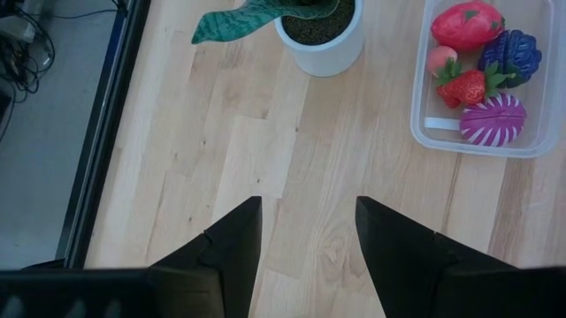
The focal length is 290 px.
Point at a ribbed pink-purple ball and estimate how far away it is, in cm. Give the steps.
Position in the image: (492, 123)
Opposite edges: (485, 101), (502, 145)
Apparent span = sqrt((502 - 485)^2 + (145 - 101)^2) = 47 px
Real span: about 4.8 cm
Distance = focal length * real span / apparent span = 290 * 4.8 / 47 = 29.6 cm
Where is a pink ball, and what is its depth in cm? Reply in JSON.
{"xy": [440, 53], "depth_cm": 30.5}
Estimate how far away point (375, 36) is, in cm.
35.9
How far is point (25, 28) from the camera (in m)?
1.711
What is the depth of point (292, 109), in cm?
38.2
